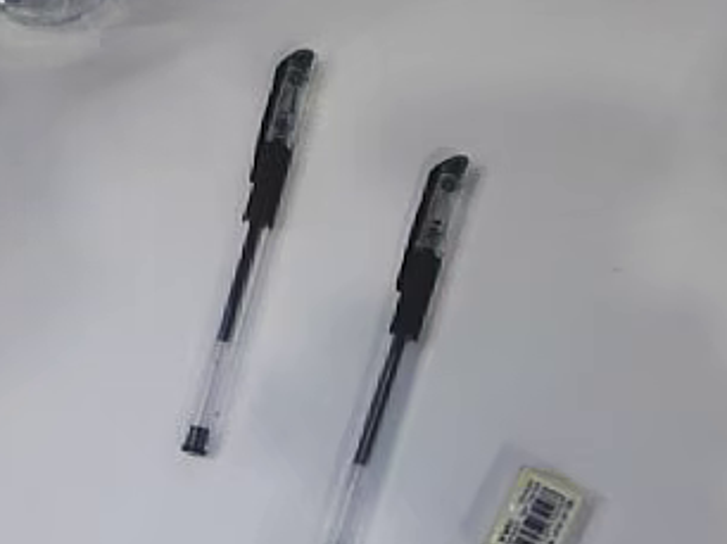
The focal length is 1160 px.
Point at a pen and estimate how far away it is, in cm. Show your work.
Location: (279, 127)
Opposite edges: (200, 454), (299, 50)
Apparent size = sqrt((299 - 200)**2 + (454 - 50)**2) = 416 px
Actual size ~ 14.9 cm
Distance = focal length * actual size / apparent size = 1160 * 14.9 / 416 = 41.5 cm
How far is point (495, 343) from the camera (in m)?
0.389
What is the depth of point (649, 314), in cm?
38.9
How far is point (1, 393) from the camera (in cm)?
39.2
